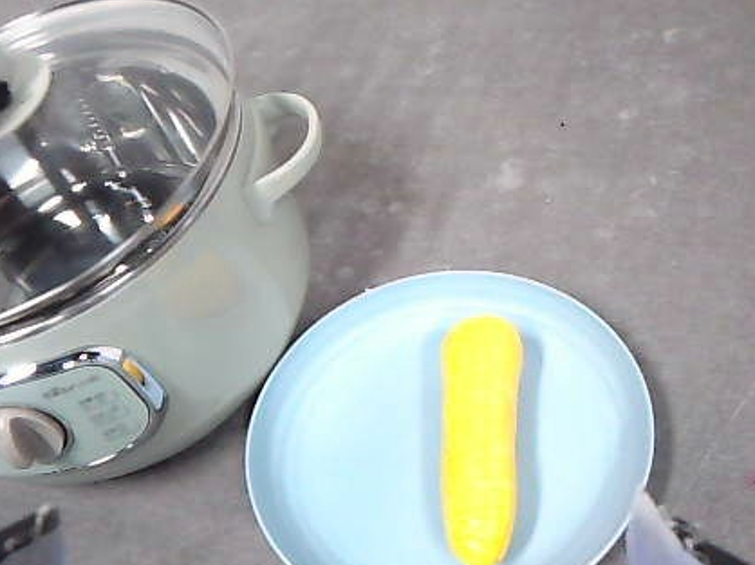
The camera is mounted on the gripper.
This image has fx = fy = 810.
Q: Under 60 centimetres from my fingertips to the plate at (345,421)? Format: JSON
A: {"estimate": true}
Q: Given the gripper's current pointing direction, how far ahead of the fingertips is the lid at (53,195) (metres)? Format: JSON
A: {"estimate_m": 0.399}
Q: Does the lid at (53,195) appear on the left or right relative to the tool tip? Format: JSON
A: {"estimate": "left"}
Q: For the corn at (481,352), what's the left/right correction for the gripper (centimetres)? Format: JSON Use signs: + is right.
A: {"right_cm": 6.4}
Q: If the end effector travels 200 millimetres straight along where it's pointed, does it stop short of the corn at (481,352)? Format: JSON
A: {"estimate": true}
